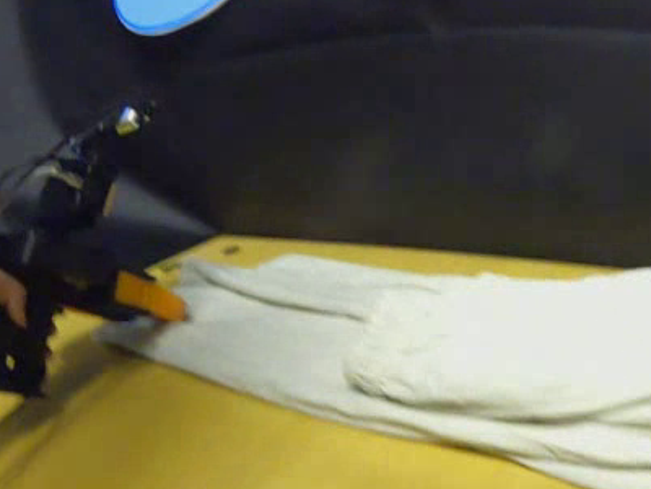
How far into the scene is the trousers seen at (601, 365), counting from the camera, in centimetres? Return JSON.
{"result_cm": 24}
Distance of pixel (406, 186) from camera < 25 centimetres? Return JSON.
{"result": false}
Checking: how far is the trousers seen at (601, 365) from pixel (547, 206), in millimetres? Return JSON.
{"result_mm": 205}
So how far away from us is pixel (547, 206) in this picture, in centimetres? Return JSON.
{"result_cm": 40}
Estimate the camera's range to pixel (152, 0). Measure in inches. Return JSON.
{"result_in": 21}
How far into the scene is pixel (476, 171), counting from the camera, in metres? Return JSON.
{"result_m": 0.43}
